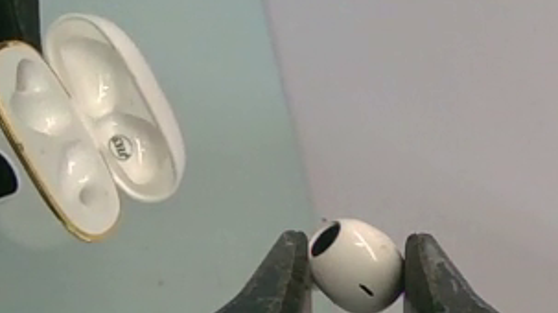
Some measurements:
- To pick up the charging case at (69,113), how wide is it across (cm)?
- 4.1cm
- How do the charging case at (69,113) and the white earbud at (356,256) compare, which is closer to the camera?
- The white earbud
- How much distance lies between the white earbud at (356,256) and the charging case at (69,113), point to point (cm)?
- 9.9cm
